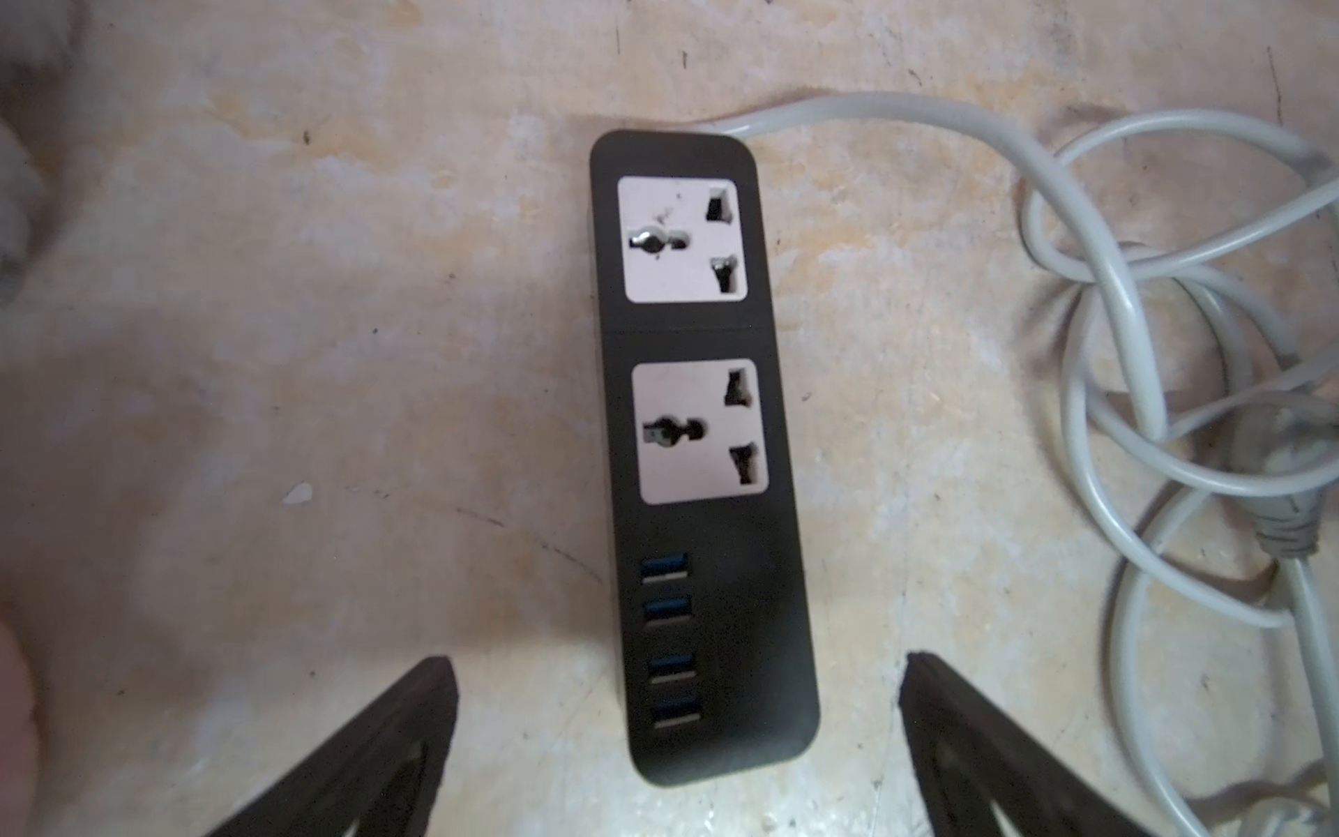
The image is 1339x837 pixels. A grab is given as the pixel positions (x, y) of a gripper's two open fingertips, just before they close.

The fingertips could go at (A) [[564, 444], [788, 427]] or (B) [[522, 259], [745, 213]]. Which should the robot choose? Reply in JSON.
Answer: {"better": "A", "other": "off_balance"}

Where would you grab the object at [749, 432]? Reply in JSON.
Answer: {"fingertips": [[554, 392], [780, 336]]}

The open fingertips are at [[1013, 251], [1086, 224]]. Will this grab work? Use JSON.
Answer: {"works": false, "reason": "finger_hits_object"}

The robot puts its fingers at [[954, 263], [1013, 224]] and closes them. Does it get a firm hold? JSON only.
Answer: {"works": true}

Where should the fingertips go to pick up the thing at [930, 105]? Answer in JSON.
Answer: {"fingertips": [[953, 262], [1017, 232]]}

